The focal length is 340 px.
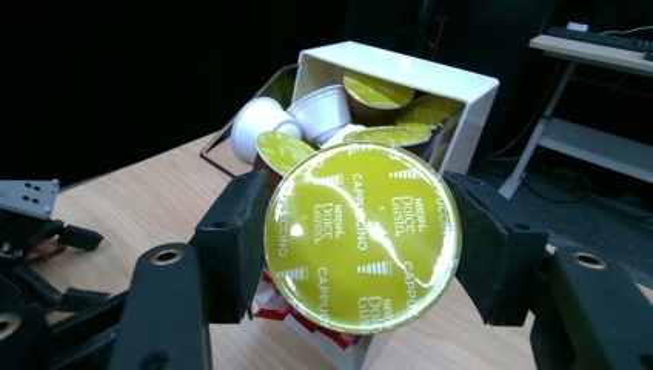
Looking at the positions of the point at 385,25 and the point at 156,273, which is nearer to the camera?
the point at 156,273

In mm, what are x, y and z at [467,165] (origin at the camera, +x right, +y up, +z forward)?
(115, 15, 271)

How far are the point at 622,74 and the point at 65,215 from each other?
198.3 cm

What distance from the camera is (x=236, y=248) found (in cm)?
7.0

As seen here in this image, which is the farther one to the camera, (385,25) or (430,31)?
(430,31)

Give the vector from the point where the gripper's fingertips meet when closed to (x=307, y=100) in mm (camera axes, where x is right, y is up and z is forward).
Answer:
(-22, 66, 126)

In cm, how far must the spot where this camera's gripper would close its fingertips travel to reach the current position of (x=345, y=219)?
3.5

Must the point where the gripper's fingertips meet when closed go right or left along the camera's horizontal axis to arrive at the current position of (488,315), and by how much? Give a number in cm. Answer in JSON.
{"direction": "right", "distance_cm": 2.9}

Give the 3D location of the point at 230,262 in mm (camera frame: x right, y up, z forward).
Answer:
(-20, -16, 71)

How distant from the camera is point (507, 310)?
7.5cm

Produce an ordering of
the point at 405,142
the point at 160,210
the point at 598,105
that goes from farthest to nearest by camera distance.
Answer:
the point at 598,105 → the point at 160,210 → the point at 405,142

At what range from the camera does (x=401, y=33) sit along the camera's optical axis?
1758mm

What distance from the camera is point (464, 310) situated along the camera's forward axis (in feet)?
1.222

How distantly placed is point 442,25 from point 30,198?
1853 mm

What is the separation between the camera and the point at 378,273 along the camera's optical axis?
74 mm

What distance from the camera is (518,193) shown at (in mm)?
1720

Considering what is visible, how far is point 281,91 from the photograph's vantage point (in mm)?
254

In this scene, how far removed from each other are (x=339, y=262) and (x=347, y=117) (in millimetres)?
183

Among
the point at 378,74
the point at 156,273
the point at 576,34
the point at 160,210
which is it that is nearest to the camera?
the point at 156,273

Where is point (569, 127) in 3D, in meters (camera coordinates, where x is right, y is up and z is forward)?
(1.133, 0.268, 1.548)

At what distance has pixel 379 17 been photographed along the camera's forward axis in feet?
4.811

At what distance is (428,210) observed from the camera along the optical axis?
0.251 feet

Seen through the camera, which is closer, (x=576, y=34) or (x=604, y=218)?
(x=576, y=34)

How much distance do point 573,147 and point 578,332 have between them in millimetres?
1874

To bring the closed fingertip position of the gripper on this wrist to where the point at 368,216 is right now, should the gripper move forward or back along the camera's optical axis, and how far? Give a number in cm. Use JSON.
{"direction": "back", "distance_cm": 3.5}

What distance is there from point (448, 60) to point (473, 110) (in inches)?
66.08

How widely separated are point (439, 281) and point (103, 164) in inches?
59.24
